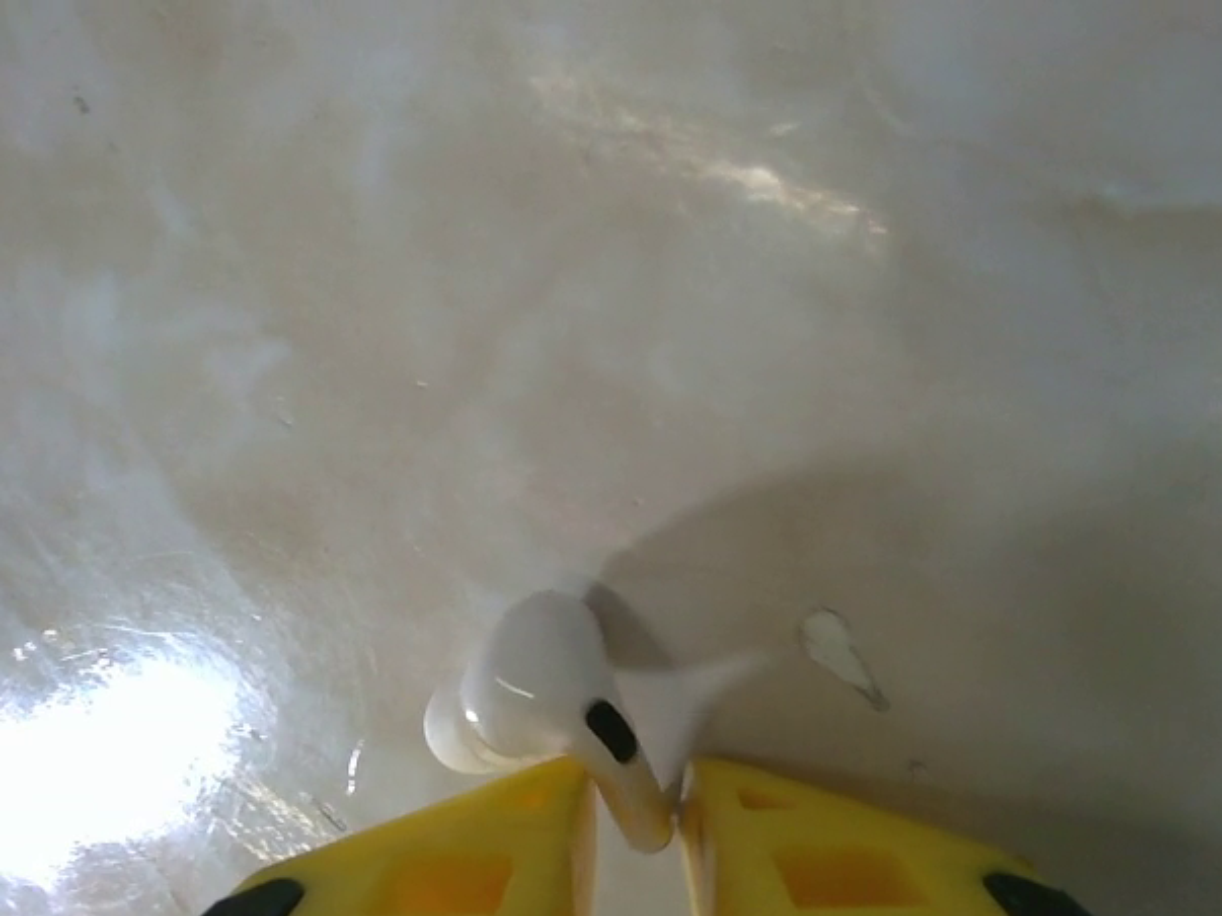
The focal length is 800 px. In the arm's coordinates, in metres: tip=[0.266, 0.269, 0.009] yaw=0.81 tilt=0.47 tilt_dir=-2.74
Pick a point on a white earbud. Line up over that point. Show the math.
White earbud: at (531, 688)
Going straight down, the gripper lands at: (654, 796)
Offset right in the image: about -0.012 m
Offset up in the image: about 0.014 m
Image right, in the arm's axes = (cos(yaw), sin(yaw)) = (cos(0.81), sin(0.81)) = (0.689, 0.724)
Image up, in the arm's axes = (-sin(yaw), cos(yaw)) = (-0.724, 0.689)
Move = offset right * image right + offset up * image up = -0.012 * (0.689, 0.724) + 0.014 * (-0.724, 0.689) = (-0.018, 0.001) m
New position = tip + move = (0.266, 0.269) + (-0.018, 0.001) = (0.248, 0.270) m
Distance to move = sqrt((-0.018)^2 + 0.001^2) = 0.018 m
Already lined up (within 0.02 m)? 0.018 < 0.02, so yes
